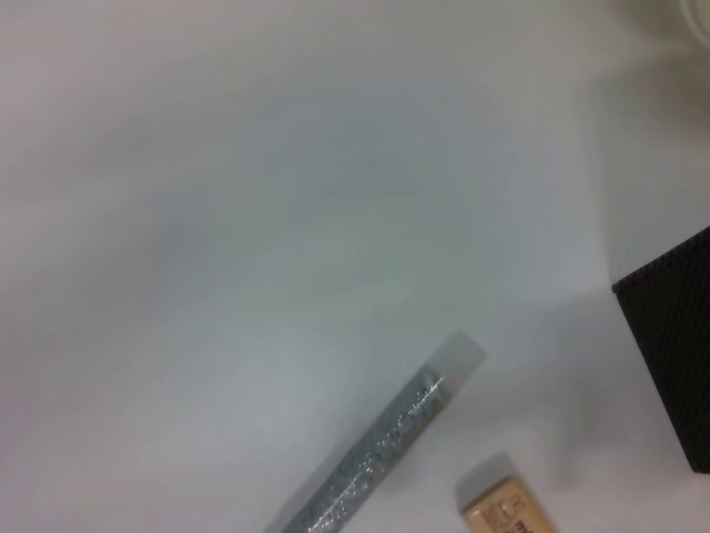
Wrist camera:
| the eraser at (x=505, y=508) depth (from camera) | 0.216 meters. |
| the point at (x=682, y=111) depth value | 0.265 meters. |
| measured distance the point at (x=458, y=329) to the eraser at (x=505, y=508) | 0.062 meters. |
| camera depth of the point at (x=82, y=311) | 0.246 meters. |
| the point at (x=396, y=365) camera range | 0.239 meters. |
| distance the point at (x=682, y=111) to the point at (x=638, y=21) | 0.042 meters. |
| the point at (x=638, y=21) range from camera | 0.275 meters. |
